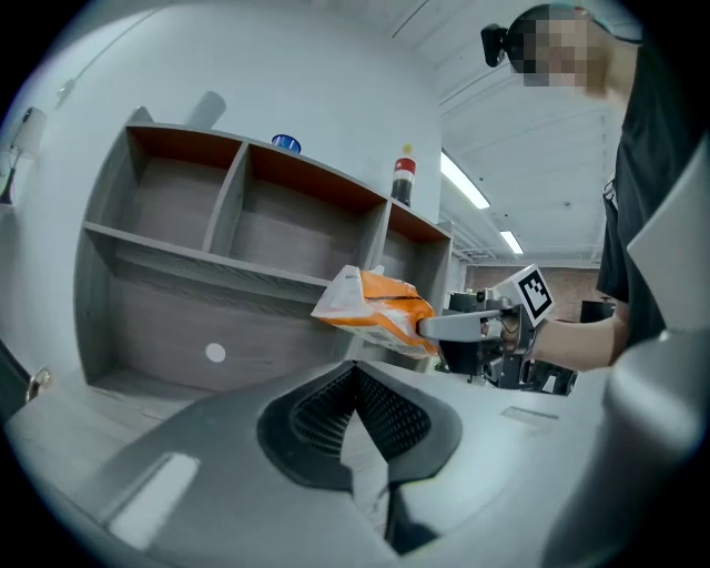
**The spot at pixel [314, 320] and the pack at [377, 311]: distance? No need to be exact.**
Just about 304 millimeters.

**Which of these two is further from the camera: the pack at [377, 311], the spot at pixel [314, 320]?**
The spot at pixel [314, 320] is the farther one.

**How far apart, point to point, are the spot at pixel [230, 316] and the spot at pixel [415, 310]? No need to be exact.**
Looks like 385 millimeters.

